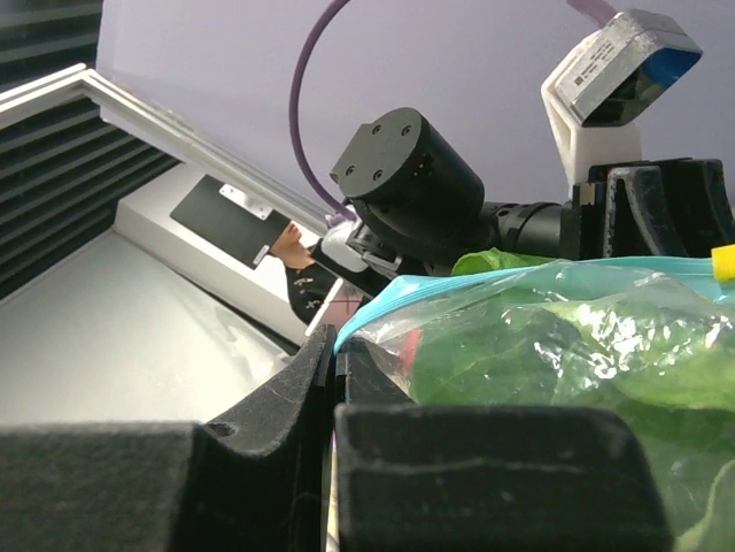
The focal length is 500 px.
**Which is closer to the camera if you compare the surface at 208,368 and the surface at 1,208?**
the surface at 1,208

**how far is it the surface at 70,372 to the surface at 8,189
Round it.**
about 3 feet

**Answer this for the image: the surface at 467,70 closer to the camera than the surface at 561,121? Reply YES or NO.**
NO

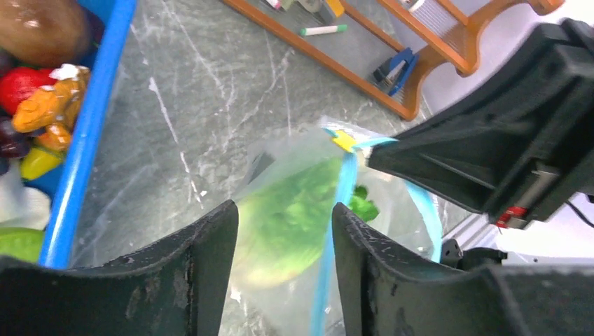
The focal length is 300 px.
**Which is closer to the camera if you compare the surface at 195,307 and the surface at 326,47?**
the surface at 195,307

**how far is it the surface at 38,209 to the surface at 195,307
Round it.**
about 1 foot

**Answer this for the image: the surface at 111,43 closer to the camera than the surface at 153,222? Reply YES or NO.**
YES

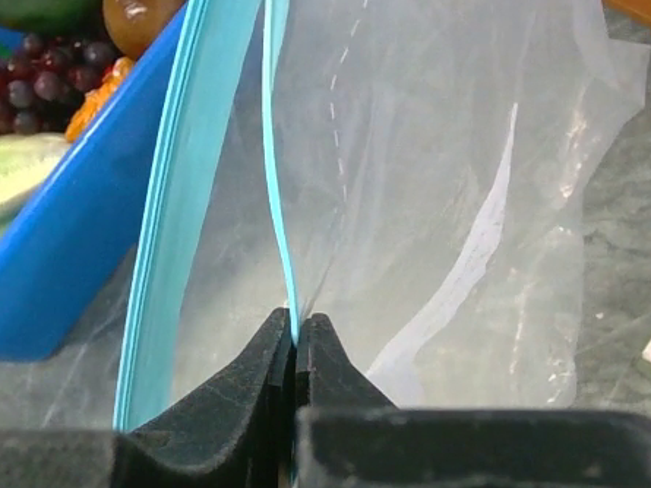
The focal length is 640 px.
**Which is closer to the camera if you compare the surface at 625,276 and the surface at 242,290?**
the surface at 625,276

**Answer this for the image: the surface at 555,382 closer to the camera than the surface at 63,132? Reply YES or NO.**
YES

